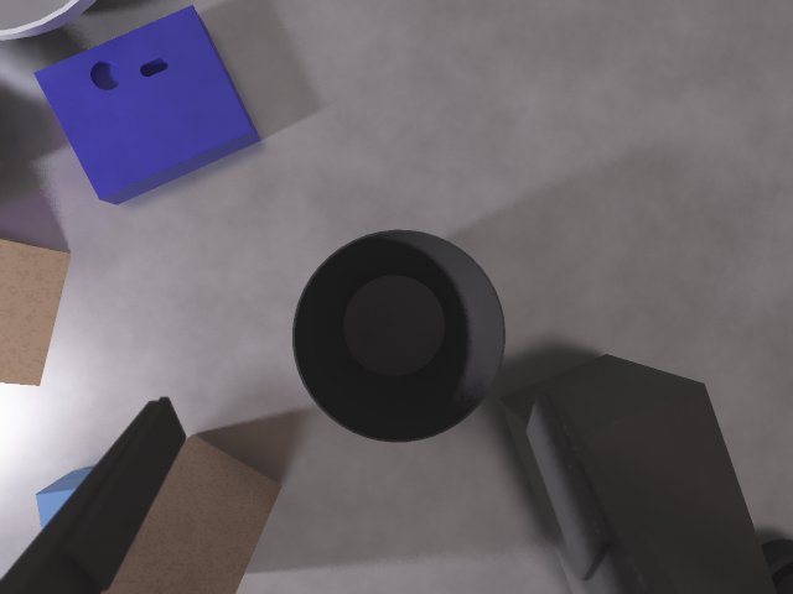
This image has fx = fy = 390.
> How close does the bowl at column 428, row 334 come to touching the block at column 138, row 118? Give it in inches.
4.6 inches.
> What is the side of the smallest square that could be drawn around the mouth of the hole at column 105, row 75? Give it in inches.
0.8 inches.
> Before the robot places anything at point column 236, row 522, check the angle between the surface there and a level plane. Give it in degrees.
90°.
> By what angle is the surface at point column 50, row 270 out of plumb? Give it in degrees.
66°.
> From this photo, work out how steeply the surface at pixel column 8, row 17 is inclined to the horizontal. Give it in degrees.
30°.
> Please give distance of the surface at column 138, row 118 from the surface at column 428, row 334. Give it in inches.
10.3 inches.
